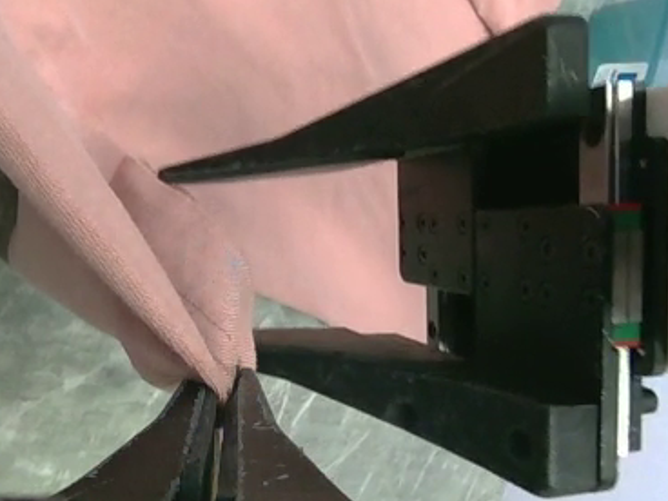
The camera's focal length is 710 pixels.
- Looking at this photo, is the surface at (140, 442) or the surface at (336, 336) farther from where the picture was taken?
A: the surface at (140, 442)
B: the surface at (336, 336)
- B: the surface at (336, 336)
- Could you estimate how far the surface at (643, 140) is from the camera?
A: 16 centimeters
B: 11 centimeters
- A: 16 centimeters
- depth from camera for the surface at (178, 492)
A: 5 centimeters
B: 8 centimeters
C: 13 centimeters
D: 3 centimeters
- B: 8 centimeters
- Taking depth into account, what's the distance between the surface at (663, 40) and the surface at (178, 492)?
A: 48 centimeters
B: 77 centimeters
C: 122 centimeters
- B: 77 centimeters
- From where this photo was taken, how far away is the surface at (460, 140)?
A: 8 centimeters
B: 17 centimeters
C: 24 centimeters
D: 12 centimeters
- B: 17 centimeters
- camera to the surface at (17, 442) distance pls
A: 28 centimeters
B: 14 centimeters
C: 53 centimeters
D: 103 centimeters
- A: 28 centimeters
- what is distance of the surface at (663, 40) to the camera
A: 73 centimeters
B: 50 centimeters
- A: 73 centimeters
